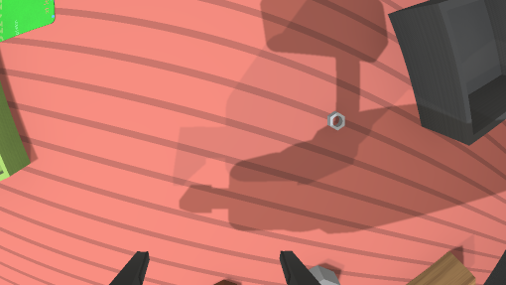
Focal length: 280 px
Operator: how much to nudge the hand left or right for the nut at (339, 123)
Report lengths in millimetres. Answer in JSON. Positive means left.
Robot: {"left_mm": -76}
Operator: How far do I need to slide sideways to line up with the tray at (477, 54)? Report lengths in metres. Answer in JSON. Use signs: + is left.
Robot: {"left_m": -0.201}
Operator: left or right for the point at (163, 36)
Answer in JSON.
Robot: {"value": "left"}
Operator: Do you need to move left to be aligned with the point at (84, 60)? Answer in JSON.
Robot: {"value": true}
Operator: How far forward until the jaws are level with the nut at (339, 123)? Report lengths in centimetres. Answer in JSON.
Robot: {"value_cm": 4.6}
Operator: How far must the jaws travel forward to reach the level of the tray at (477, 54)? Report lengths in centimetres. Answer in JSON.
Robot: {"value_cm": 4.7}
